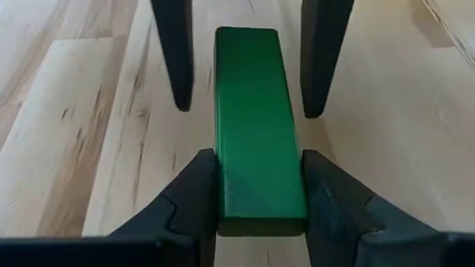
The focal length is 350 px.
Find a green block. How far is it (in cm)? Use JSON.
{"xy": [264, 204], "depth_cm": 9.1}
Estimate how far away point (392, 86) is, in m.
0.17
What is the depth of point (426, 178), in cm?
13.4
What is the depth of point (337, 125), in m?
0.15
